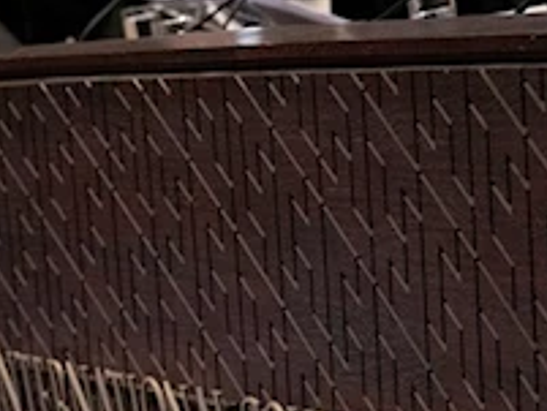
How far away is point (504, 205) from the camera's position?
133 inches

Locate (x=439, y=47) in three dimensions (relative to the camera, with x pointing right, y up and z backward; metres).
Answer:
(0.18, 0.17, -3.46)

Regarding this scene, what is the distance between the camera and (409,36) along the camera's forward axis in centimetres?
353

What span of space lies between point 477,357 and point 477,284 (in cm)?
9

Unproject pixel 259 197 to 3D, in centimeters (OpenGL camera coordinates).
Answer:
(-2, 1, -399)

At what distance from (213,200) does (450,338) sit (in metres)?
0.64

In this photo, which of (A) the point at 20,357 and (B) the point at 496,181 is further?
(A) the point at 20,357

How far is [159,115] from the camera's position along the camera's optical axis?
4.25m

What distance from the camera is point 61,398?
4733 mm

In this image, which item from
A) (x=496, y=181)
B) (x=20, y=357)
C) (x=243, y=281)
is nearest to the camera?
(x=496, y=181)

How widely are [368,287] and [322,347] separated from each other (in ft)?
0.57

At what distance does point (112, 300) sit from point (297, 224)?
2.17 ft

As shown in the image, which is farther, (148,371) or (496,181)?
(148,371)

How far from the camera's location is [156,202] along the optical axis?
4.30m

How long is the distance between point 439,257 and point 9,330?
4.76ft

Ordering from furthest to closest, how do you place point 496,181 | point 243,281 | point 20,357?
point 20,357, point 243,281, point 496,181

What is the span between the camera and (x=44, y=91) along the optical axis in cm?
463

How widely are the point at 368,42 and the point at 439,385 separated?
39 centimetres

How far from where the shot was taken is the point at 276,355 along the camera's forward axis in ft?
13.2

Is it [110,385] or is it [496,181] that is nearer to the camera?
[496,181]

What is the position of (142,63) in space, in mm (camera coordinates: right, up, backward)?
(-172, 187, -4256)

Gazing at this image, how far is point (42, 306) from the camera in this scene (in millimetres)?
4747

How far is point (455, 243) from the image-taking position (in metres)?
3.51
